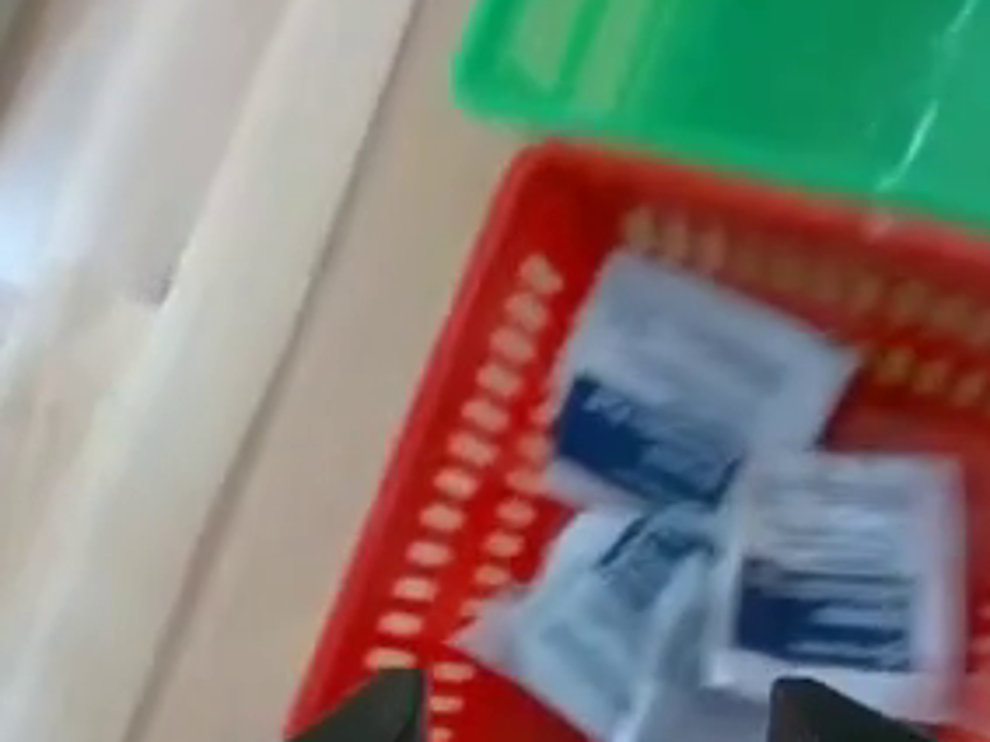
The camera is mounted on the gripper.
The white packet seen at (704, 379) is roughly 42 mm across.
